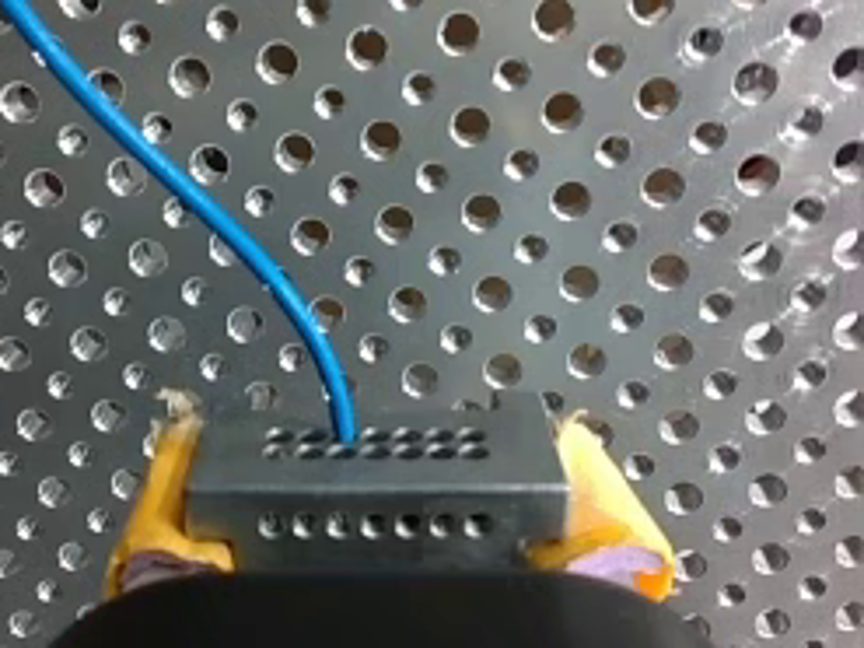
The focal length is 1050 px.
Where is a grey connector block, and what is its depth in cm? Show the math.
Pixel: (428, 499)
Edges: (189, 505), (562, 476)
Size in pixels = √((562 - 189)² + (505 - 476)²) = 374 px
Physical size ≈ 4.2 cm
Distance = focal length · physical size / size in pixels = 1050 · 4.2 / 374 = 11.8 cm
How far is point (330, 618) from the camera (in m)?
0.09
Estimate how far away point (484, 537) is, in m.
0.12
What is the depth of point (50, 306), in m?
0.26
